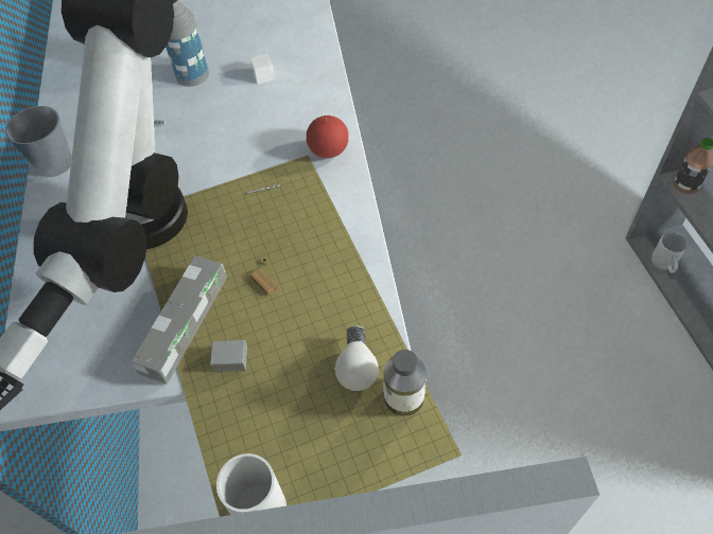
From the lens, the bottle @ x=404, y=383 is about 2.8ft away.
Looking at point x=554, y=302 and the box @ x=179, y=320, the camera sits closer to the box @ x=179, y=320.
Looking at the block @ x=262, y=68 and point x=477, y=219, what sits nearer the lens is the block @ x=262, y=68.
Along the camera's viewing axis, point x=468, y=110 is 8.3ft out.
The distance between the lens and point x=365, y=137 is 8.1ft.
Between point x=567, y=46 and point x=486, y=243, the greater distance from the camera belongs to point x=567, y=46.
